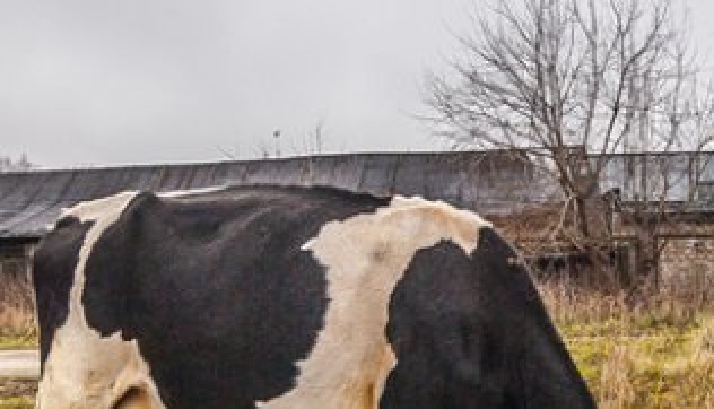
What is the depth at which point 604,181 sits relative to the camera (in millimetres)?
31580

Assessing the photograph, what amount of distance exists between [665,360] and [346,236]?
7.59 m

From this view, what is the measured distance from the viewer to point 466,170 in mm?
34830

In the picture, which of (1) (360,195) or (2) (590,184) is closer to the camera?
(1) (360,195)

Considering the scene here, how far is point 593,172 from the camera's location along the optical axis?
27269 millimetres

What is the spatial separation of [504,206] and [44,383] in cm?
2675

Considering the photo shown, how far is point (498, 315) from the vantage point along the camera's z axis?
15.6 ft

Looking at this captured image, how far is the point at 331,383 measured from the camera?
181 inches

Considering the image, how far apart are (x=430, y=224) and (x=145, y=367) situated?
4.35ft

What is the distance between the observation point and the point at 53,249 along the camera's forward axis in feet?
16.9

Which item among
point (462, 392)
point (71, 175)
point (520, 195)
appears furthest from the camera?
point (71, 175)

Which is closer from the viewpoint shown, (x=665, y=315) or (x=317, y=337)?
(x=317, y=337)

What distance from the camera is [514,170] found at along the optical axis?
3169 cm

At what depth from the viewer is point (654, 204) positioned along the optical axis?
2751cm

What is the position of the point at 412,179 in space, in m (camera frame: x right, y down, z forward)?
(1.58, -0.71, 35.68)

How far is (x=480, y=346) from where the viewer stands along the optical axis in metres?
4.66

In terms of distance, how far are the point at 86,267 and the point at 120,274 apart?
7.2 inches

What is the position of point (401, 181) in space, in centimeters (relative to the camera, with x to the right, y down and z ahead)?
(125, -65, 3565)

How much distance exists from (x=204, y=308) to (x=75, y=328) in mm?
652

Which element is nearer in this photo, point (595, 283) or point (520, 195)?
point (595, 283)

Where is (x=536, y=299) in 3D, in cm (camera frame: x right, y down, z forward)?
(71, 39, 487)

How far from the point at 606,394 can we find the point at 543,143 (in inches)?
664

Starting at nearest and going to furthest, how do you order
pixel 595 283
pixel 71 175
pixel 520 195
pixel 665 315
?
pixel 665 315 → pixel 595 283 → pixel 520 195 → pixel 71 175
